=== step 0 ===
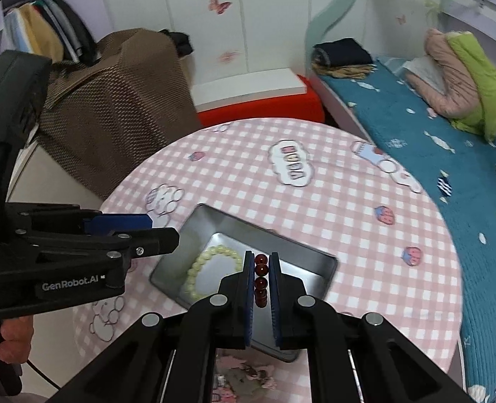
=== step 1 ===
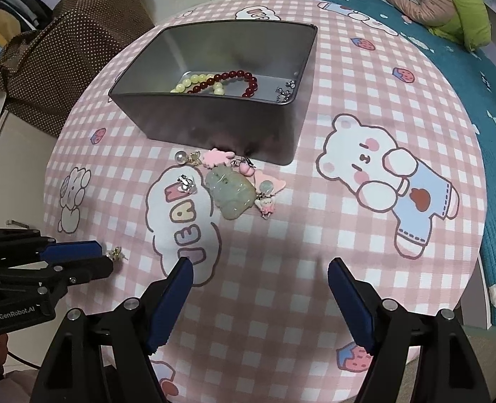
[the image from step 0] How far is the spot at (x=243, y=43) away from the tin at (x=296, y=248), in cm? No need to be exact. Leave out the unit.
131
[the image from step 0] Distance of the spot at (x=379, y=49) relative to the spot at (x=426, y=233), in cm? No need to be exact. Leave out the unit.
155
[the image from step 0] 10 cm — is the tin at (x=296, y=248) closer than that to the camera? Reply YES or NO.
NO
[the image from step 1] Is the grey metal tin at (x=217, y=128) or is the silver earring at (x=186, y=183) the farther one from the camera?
silver earring
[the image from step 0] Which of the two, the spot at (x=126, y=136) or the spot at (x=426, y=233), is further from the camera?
spot at (x=126, y=136)
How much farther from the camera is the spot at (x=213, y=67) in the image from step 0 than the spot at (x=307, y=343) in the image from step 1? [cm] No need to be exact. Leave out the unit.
104
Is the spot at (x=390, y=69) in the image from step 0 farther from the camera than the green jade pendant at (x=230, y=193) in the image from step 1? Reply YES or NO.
YES
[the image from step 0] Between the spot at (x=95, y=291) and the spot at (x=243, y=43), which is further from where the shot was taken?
spot at (x=243, y=43)
